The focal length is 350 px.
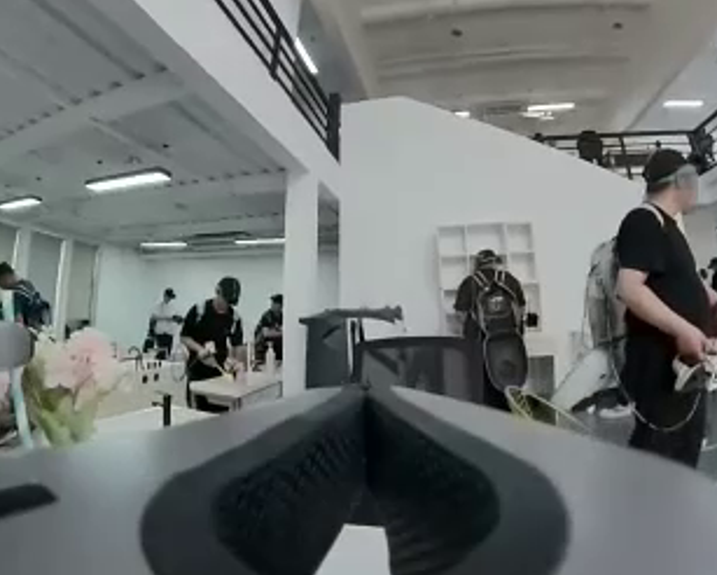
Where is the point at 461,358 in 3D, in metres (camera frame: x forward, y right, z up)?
(1.246, 0.361, -0.259)

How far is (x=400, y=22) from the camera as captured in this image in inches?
224.72

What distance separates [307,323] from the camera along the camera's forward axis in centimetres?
282.0

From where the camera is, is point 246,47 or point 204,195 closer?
point 246,47

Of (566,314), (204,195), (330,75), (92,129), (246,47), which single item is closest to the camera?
(246,47)

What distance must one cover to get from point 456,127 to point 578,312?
2.611 metres

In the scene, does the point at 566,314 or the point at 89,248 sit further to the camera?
the point at 89,248

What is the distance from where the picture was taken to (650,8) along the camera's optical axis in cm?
457.4

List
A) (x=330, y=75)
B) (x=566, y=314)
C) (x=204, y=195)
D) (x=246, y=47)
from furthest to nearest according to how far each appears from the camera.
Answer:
(x=330, y=75) → (x=204, y=195) → (x=566, y=314) → (x=246, y=47)

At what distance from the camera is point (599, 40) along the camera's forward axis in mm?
5688

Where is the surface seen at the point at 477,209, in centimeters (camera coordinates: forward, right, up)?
(382.5, 136.1, 86.1)

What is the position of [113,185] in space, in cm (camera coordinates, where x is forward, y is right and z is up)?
(331.6, -270.1, 100.6)

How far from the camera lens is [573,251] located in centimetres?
360.2

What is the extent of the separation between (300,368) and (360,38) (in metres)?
6.028

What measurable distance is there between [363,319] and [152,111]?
2486mm

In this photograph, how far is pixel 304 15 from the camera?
4282 millimetres

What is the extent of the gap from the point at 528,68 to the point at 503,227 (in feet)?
20.100

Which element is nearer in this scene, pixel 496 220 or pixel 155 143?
pixel 155 143

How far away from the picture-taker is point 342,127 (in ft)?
14.438

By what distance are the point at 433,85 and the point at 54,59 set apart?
8157 mm

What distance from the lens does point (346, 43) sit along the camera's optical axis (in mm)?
4840

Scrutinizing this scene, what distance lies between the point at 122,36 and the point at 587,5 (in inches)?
311.08

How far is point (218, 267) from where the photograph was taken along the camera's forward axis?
268.07 inches
